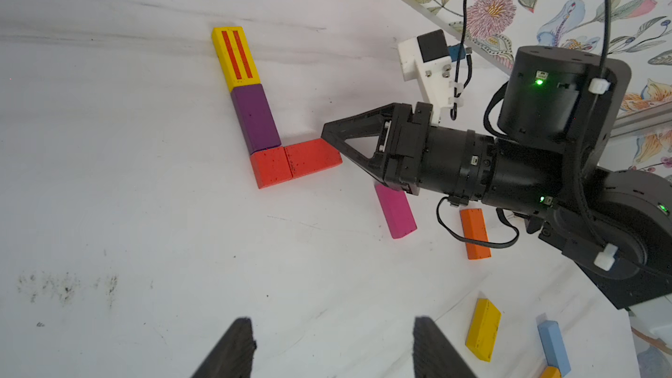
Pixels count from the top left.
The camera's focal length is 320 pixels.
the red corner block at 270,161 physical width:
3.3 cm.
closer to viewer the light blue block at 550,334 vs the red corner block at 270,161:
The red corner block.
